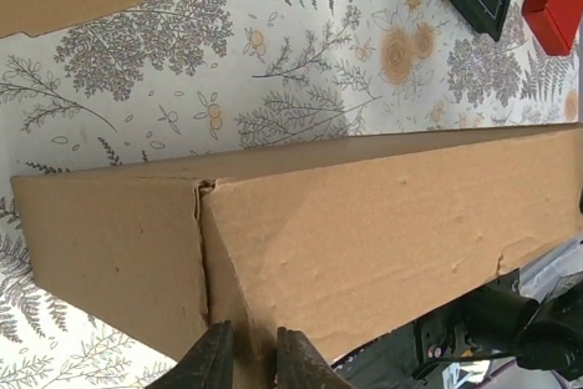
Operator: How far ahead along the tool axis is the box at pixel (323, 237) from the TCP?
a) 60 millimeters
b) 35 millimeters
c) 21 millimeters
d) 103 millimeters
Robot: b) 35 millimeters
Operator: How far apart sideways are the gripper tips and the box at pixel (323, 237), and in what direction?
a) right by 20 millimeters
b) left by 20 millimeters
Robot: a) right by 20 millimeters
